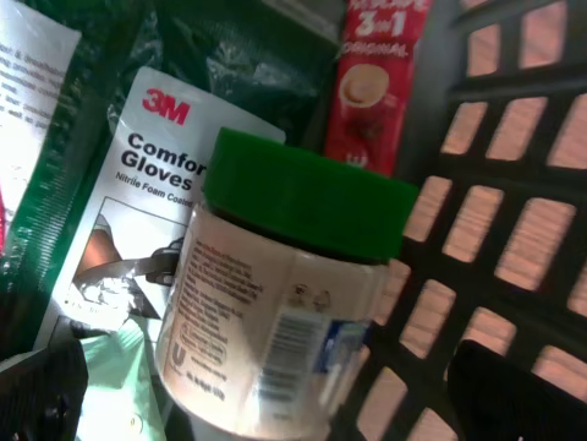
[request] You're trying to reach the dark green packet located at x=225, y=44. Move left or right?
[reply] left
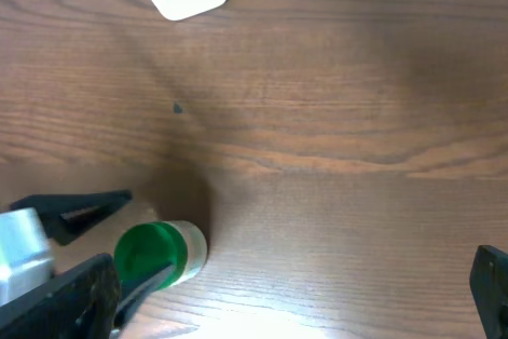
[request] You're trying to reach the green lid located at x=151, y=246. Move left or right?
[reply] left
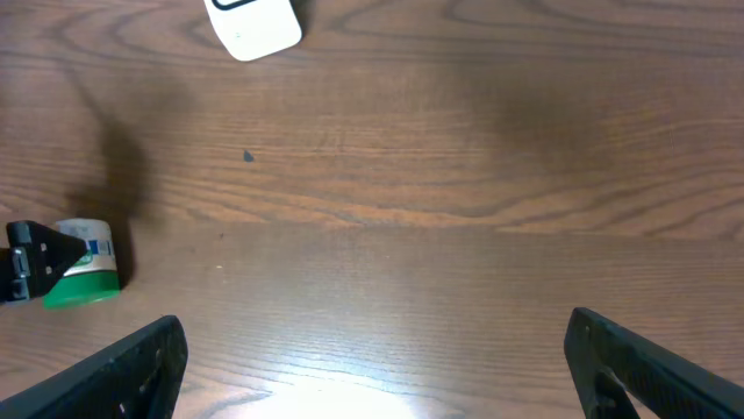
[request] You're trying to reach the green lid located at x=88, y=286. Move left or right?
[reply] left
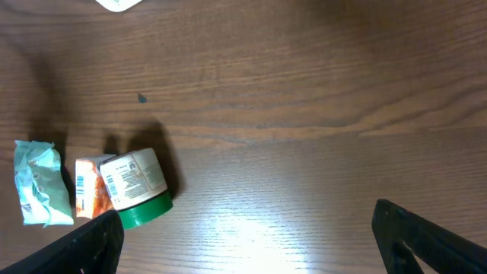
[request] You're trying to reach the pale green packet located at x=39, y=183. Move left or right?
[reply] left
